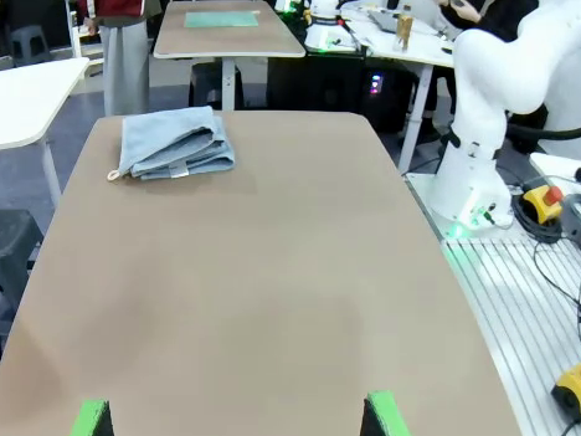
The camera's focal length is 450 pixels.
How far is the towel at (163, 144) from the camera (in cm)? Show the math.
Real size: about 19.4 cm
Edge pixels: (121, 150), (226, 137)
Size in pixels = sqrt((226 - 121)^2 + (150 - 137)^2) = 106 px
Depth = focal length * real size / size in pixels = 450 * 19.4 / 106 = 82.4 cm
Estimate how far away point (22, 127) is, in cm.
93.5
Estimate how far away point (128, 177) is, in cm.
76.1
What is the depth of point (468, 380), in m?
0.473
